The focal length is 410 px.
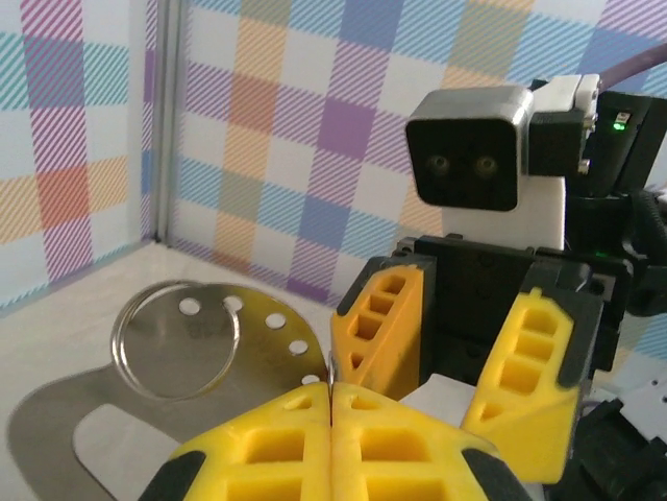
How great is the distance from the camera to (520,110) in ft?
0.45

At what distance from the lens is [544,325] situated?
13.6 centimetres

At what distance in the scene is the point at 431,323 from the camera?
0.613 feet

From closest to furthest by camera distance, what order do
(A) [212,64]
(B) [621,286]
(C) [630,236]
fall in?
1. (B) [621,286]
2. (C) [630,236]
3. (A) [212,64]

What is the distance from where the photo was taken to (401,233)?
28.90 inches

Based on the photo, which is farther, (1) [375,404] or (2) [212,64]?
(2) [212,64]

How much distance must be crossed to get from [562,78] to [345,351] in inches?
4.76

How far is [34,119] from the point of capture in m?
0.54

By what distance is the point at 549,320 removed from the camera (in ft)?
0.44

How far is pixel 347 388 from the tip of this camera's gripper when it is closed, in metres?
0.01

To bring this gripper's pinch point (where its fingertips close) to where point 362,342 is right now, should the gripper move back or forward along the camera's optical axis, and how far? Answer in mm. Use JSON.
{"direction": "forward", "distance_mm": 51}

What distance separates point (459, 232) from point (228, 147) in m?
0.67

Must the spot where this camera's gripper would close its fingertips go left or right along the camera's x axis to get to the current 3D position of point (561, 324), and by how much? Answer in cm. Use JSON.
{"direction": "right", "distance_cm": 7.4}

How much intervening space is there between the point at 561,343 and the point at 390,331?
5.4 cm

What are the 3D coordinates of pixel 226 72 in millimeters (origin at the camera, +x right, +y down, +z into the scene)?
(-179, -318, 723)

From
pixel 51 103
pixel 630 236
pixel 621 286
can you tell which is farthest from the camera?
pixel 51 103

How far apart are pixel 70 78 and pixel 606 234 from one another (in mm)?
669

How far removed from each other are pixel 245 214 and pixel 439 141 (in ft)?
2.27

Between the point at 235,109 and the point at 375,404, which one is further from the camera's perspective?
the point at 235,109

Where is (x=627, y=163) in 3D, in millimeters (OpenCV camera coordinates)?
(154, -45, 208)

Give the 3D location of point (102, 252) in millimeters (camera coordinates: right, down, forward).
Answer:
(-410, 0, 742)

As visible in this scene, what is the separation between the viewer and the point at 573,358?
120mm

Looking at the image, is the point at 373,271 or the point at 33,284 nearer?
the point at 373,271

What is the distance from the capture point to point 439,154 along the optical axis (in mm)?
159

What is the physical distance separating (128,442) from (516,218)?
17.27 inches

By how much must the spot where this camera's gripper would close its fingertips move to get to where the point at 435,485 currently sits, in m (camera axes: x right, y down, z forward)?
(0.015, -0.001, -0.034)

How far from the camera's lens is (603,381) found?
71.3 cm
